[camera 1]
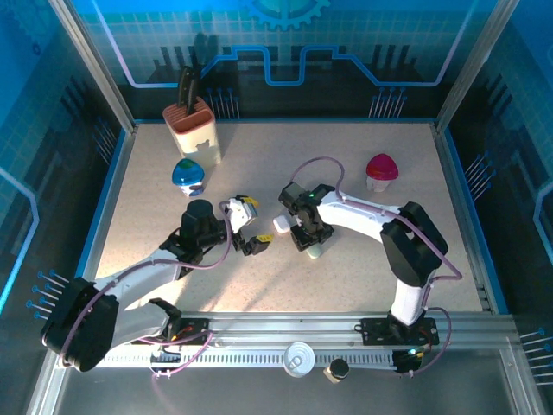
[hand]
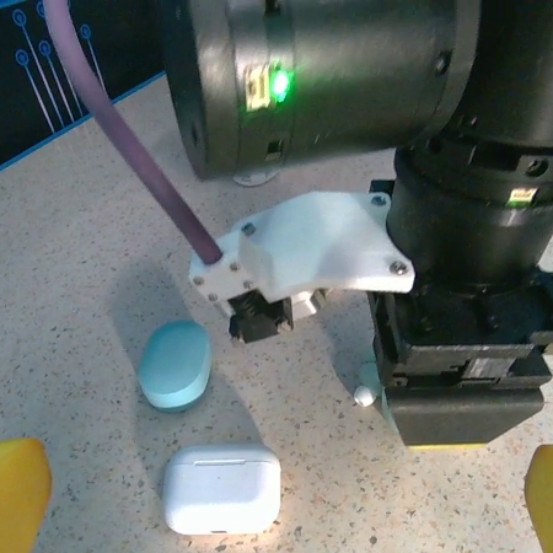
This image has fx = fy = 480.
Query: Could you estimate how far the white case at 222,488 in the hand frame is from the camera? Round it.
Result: Around 23cm
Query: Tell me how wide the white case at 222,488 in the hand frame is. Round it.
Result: Around 4cm
